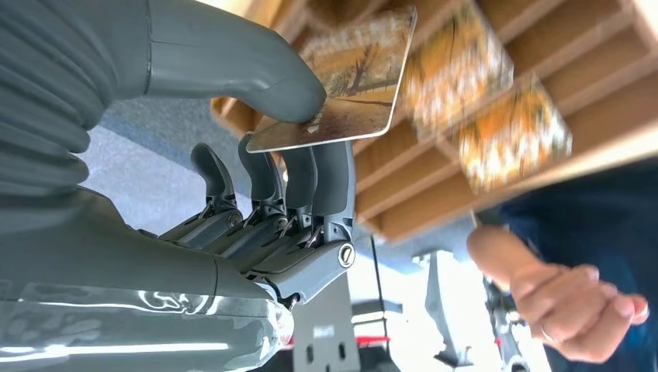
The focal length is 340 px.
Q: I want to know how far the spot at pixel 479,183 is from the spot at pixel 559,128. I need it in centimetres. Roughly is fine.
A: 5 centimeters.
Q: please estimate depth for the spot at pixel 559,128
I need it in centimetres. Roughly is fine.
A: 19 centimeters.
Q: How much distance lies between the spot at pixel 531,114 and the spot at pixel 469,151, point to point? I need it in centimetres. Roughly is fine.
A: 4 centimeters.
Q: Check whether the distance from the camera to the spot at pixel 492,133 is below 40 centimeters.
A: Yep.
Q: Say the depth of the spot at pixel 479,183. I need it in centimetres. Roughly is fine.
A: 21 centimeters.
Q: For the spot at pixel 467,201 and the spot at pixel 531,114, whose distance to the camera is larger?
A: The spot at pixel 467,201.
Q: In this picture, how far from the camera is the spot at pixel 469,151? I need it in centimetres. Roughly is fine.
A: 21 centimeters.
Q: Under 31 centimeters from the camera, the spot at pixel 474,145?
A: Yep.
